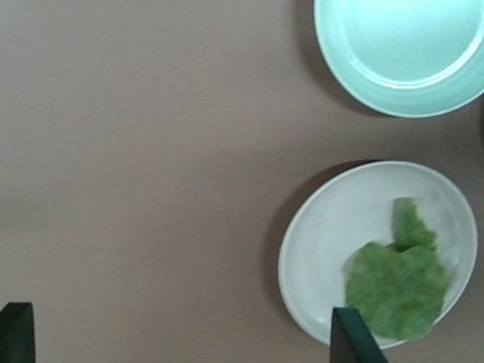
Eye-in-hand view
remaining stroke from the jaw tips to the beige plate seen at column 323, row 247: 0.326 m.
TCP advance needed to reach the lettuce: 0.328 m.
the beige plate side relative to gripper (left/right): Right.
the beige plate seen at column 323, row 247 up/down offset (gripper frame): 0.072 m down.
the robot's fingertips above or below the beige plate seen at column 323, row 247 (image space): Below.
